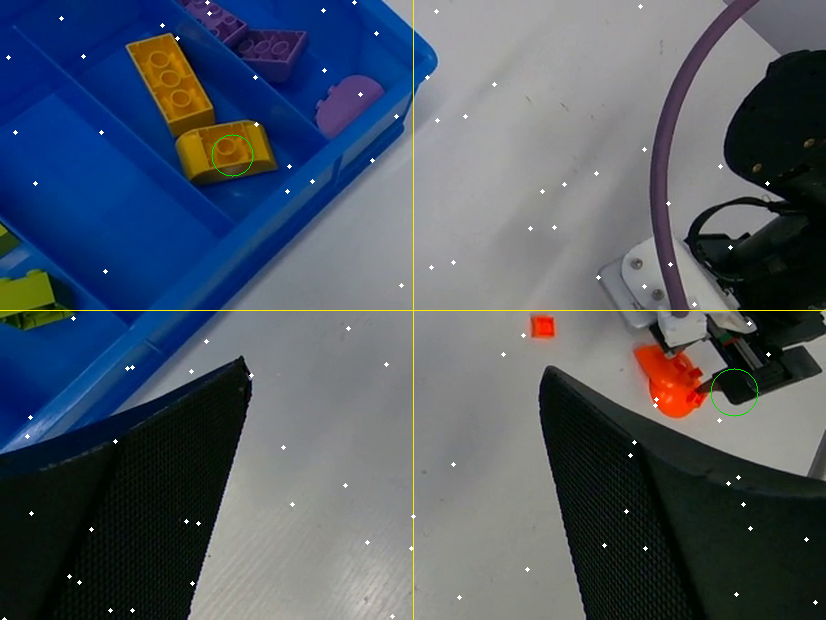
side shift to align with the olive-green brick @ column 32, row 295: Left 21.0 centimeters.
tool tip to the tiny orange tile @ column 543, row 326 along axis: 16.5 centimeters.
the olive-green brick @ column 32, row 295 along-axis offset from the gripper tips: 10.4 centimeters.
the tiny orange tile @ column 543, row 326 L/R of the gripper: Right.
